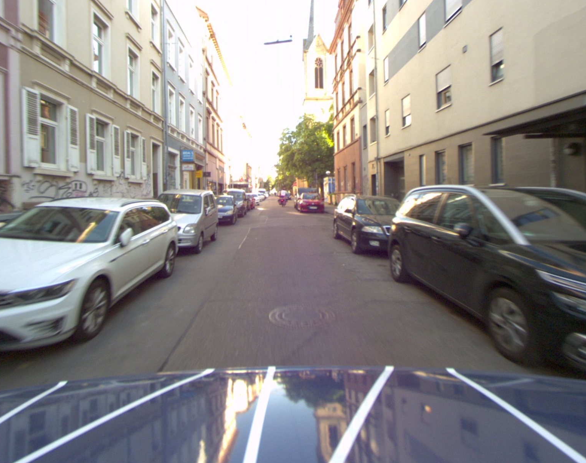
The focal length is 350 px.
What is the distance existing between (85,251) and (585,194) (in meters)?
8.91

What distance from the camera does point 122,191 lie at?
12454 millimetres

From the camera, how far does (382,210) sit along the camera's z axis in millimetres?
9490

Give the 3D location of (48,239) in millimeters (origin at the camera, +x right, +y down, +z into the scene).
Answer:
(-3655, 117, 5018)

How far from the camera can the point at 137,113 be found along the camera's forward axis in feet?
44.8

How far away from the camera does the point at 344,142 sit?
29911 mm

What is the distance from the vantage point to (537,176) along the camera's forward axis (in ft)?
27.5

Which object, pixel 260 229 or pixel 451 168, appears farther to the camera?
pixel 260 229

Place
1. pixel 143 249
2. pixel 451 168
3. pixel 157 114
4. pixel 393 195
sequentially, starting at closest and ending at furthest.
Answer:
pixel 143 249, pixel 451 168, pixel 157 114, pixel 393 195

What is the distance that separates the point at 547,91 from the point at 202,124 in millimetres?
23106

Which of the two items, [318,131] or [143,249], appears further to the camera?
[318,131]

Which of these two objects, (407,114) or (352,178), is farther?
(352,178)

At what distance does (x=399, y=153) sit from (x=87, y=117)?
44.0 feet

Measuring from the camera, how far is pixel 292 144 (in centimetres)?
4733

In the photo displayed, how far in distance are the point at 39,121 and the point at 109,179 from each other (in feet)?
10.4

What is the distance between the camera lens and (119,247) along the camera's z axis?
14.3 ft

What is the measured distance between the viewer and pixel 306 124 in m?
46.4

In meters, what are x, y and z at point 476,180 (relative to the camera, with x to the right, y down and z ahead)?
(5.52, -1.58, 10.79)

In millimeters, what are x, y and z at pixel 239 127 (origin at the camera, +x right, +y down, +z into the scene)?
(-9363, -17896, 57596)

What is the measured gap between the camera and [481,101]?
33.7ft

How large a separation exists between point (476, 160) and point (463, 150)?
37.5 inches

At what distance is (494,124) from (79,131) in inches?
468

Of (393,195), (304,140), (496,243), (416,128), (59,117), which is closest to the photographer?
(496,243)
